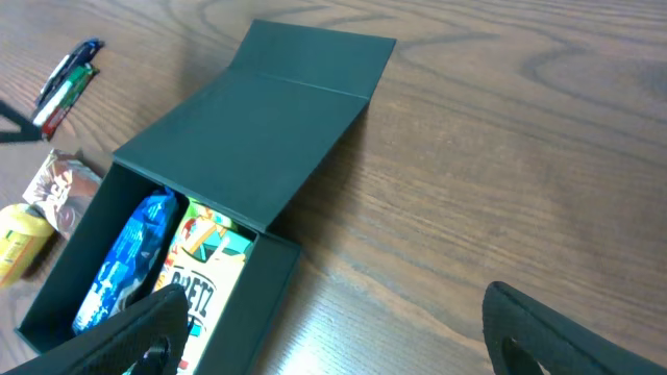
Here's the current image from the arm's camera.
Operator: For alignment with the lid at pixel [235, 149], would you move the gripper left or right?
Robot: Going by the photo, left.
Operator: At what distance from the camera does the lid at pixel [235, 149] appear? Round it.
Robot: Looks like 13 in.
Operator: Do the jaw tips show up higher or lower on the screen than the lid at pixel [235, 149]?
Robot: In the image, the jaw tips appear lower than the lid at pixel [235, 149].
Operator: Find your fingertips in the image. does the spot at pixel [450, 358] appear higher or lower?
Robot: In the image, the spot at pixel [450, 358] appears lower than the fingertips.
